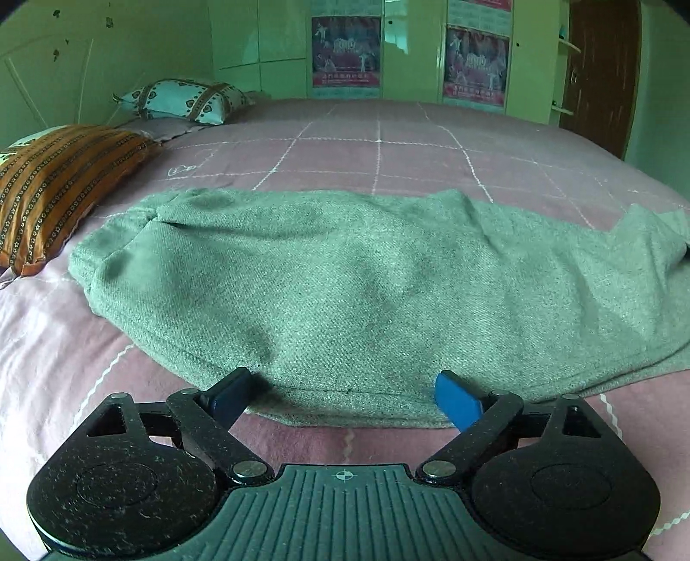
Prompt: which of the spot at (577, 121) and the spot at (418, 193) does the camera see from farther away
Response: spot at (577, 121)

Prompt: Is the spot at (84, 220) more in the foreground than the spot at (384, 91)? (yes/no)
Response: yes

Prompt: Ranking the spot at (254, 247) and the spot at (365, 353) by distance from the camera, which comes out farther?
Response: spot at (254, 247)

